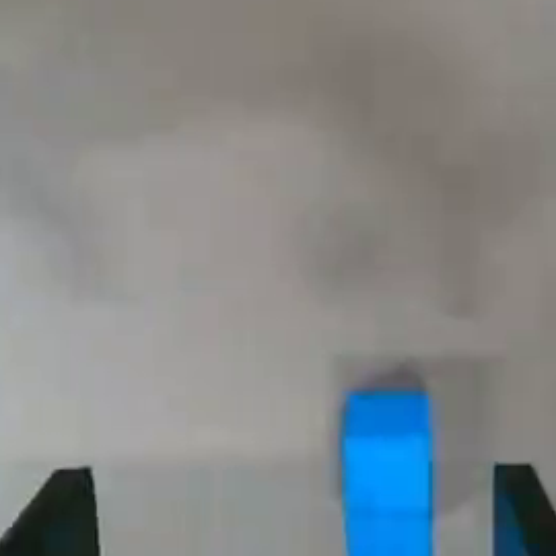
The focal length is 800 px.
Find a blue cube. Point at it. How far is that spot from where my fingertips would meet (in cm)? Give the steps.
Where the fingertips would meet: pixel (300, 480), depth ≈ 15.6 cm
Blue cube: pixel (390, 484), depth ≈ 17.0 cm
Ahead = object depth − fingertip depth = 17.0 − 15.6 = 1.4 cm
Right of the fingertips ≈ 1.8 cm
Down from the fingertips ≈ 0.6 cm
Straight-line distance = √(ahead² + right² + down²) = √(1.4² + 1.8² + 0.6²) = 2.4 cm
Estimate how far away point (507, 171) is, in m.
0.173
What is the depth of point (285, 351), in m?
0.188
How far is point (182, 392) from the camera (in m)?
0.193
